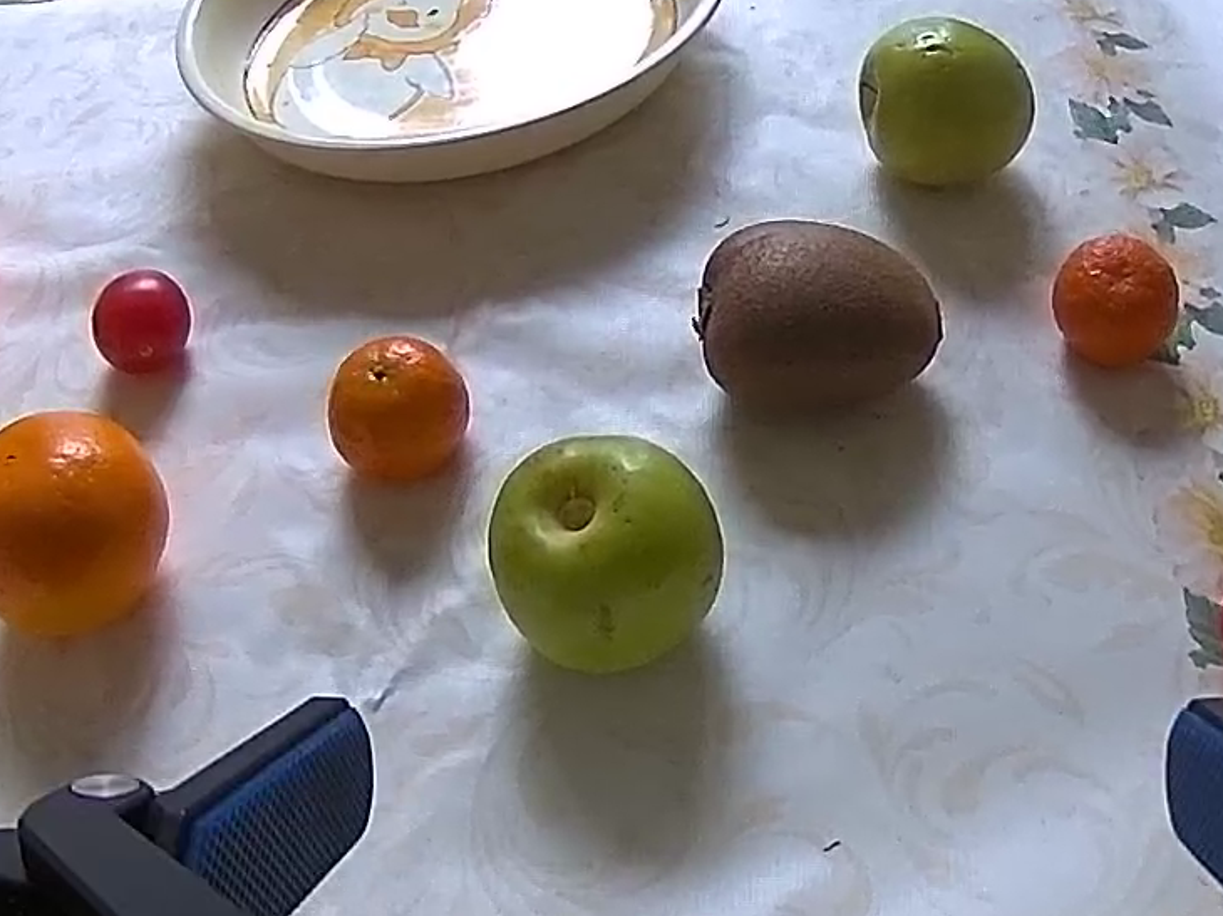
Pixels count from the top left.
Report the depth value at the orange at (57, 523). Approx. 26.3 centimetres.
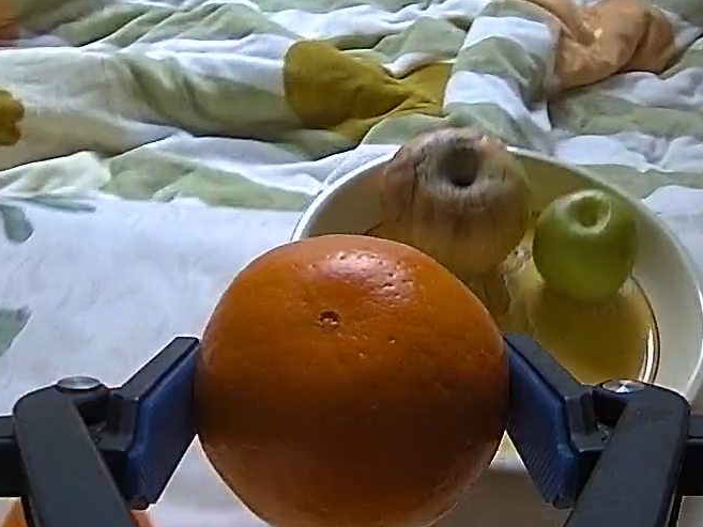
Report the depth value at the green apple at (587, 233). Approx. 35.9 centimetres.
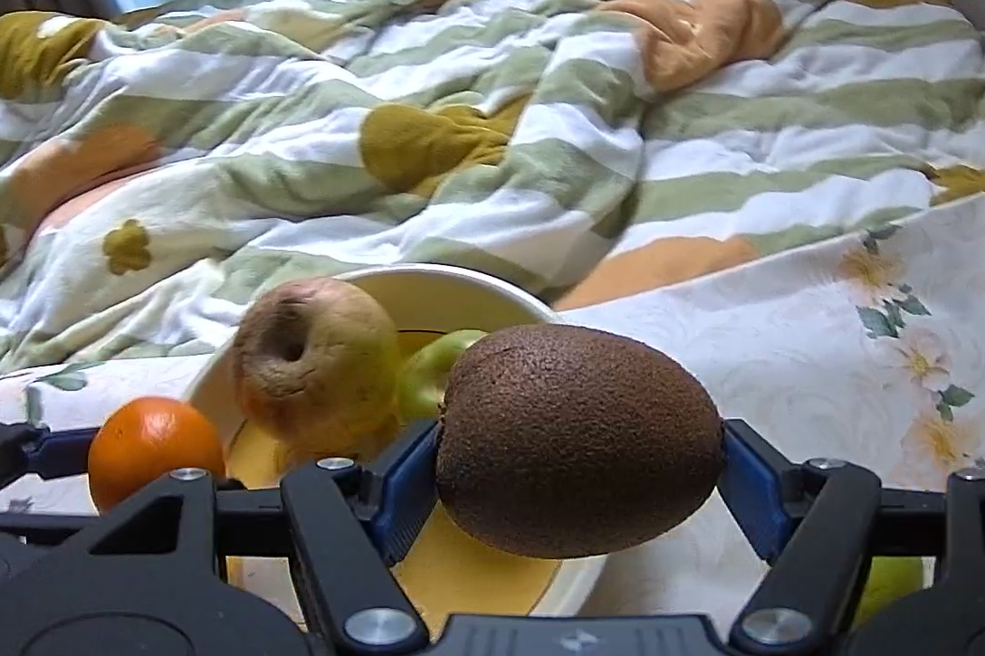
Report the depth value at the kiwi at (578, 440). Approx. 11.3 centimetres.
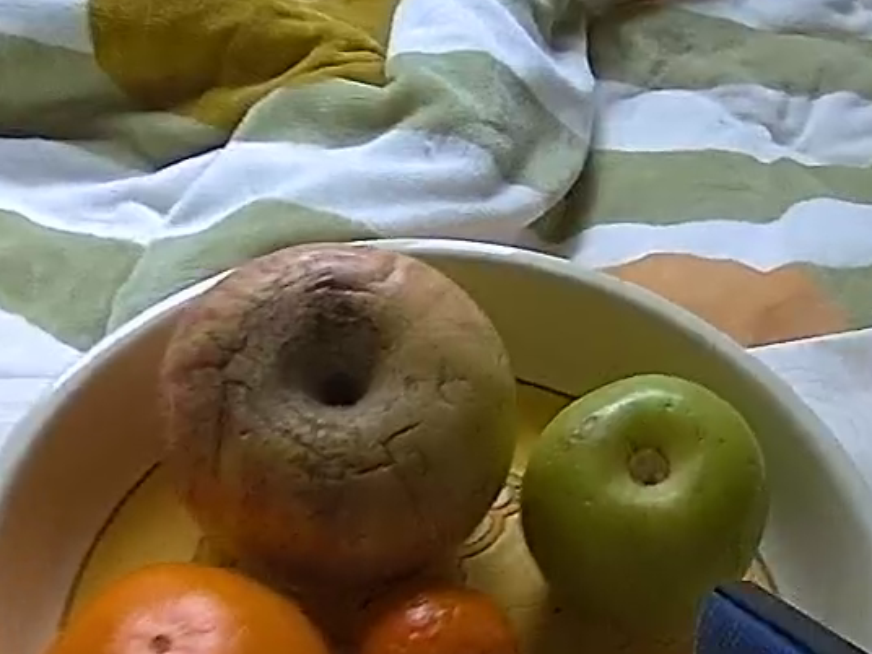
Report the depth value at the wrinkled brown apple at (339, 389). Approx. 23.4 centimetres.
